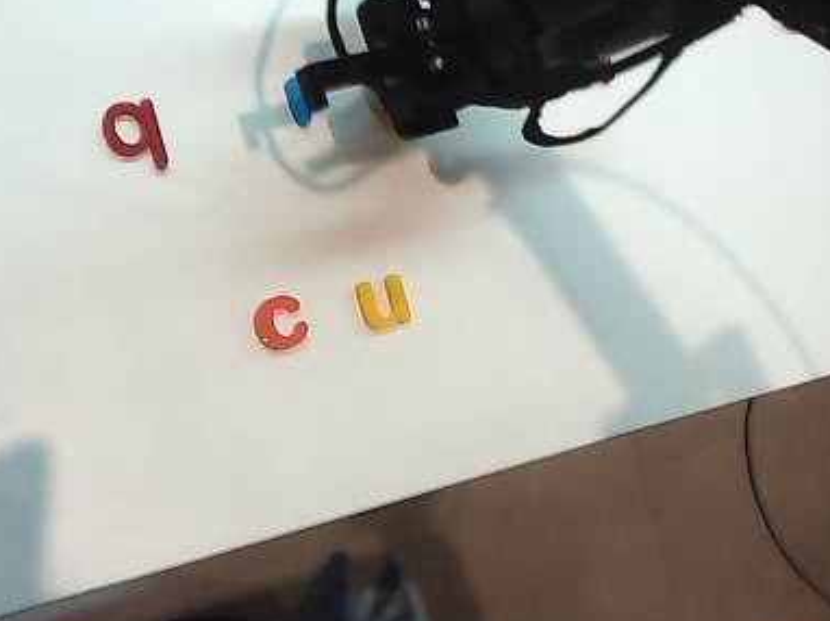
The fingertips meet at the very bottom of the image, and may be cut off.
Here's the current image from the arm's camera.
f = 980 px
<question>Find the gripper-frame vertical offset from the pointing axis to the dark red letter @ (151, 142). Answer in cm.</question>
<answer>10.8 cm down</answer>
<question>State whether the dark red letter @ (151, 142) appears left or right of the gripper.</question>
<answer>left</answer>
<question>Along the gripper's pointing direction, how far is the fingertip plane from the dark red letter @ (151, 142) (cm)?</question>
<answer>approx. 32.4 cm</answer>
